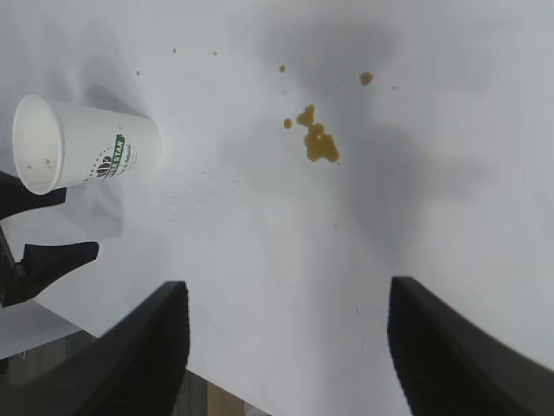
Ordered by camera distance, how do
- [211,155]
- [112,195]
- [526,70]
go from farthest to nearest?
[112,195], [211,155], [526,70]

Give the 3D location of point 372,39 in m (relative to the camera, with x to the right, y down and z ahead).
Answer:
(0.067, -0.115, 0.324)

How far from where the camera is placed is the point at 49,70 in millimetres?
557

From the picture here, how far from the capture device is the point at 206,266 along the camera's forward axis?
42.1 centimetres

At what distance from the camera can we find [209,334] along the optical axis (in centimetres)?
42.2

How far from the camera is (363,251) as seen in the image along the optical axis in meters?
0.33

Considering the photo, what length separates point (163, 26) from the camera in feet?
1.46

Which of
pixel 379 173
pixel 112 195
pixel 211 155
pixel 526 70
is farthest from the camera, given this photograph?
pixel 112 195

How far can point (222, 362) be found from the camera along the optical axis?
0.41 m

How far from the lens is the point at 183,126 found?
433 millimetres

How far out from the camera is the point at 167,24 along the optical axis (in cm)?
44.0

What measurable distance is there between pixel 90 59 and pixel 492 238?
45.6 centimetres

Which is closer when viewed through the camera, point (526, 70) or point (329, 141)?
point (526, 70)

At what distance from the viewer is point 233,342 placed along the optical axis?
0.41 meters

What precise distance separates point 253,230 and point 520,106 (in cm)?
22.3

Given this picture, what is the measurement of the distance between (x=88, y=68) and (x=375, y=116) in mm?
356

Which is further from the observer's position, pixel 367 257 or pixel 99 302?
pixel 99 302

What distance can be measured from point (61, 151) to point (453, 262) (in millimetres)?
286

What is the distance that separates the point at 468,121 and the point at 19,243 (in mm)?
585

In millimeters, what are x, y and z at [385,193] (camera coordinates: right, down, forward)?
(77, -3, 322)

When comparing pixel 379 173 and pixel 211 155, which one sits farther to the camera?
pixel 211 155

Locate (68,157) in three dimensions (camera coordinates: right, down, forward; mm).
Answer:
(-157, -31, 334)

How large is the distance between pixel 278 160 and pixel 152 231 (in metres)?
0.17
